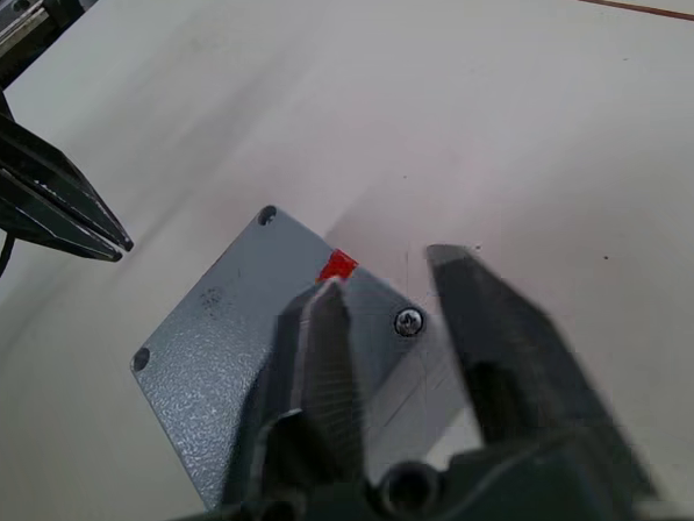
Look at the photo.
Input: Which one is closer up, point [170, 330] or point [299, 104]?
Output: point [170, 330]
Input: I'd like the distance from the camera to point [42, 272]. [meters] Leave out the unit.
Output: 0.23
Input: Quick check: how far is point [108, 319] from point [159, 178], in meters? Leave out the unit.
Output: 0.08
Input: Is point [427, 194] at less than 0.31 metres from the camera? (yes/no)
Output: Yes.
Input: Checking: how far is point [108, 319] from my camera right now, in meters? Leave out the unit.
Output: 0.20
Input: What's the distance from my viewpoint to point [258, 305], in meters? Leave out the unit.
Output: 0.12
Input: Point [159, 178] is how far from the camera, in meters? Leave out the unit.
Output: 0.25
